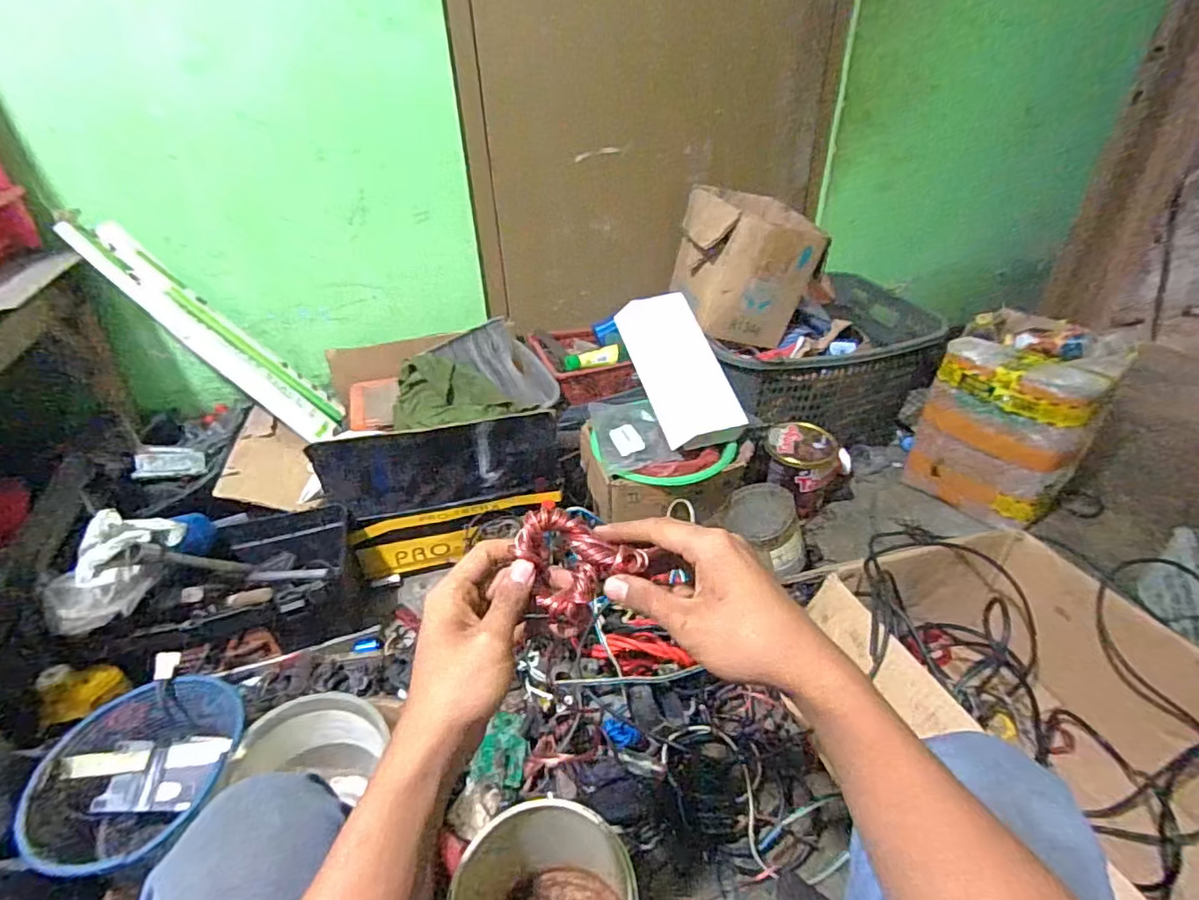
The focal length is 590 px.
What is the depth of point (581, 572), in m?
0.369
